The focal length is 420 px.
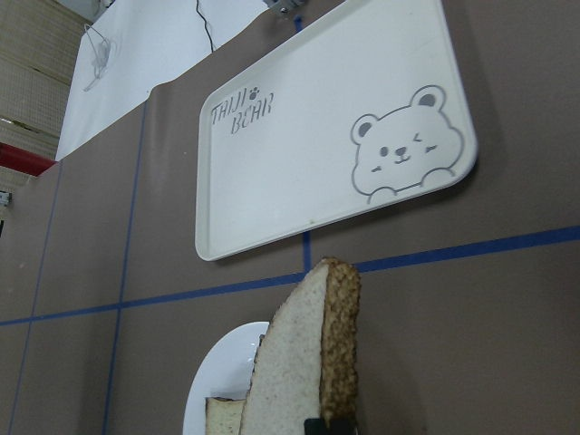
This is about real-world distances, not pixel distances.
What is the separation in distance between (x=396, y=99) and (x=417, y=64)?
0.04 meters

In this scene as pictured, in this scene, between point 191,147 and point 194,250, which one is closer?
point 194,250

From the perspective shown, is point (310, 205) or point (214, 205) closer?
point (310, 205)

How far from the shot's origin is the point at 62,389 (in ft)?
2.45

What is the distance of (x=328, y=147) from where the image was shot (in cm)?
47.0

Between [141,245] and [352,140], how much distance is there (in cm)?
41.7

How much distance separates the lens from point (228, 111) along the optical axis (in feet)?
2.06

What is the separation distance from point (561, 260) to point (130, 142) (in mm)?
762

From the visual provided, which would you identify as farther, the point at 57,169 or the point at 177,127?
the point at 57,169

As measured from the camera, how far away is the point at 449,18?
40.6 centimetres

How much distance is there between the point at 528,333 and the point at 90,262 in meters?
0.76

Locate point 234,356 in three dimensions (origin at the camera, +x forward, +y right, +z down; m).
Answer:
(0.466, -0.062, 0.157)

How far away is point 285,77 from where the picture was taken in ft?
1.82

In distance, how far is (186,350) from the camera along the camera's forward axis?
549 mm

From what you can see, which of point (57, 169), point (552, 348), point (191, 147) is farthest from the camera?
point (57, 169)

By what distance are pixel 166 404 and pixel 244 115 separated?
1.333 feet

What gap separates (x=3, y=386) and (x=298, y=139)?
923mm

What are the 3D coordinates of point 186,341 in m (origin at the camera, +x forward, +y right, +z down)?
(0.554, -0.138, 0.166)

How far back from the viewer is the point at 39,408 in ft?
2.59

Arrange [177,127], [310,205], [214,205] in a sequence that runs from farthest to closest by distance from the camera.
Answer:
1. [177,127]
2. [214,205]
3. [310,205]

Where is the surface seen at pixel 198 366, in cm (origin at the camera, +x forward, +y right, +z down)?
(52.5, -11.6, 18.9)

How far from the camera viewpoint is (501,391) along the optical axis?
29.6cm

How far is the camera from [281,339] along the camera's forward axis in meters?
0.15
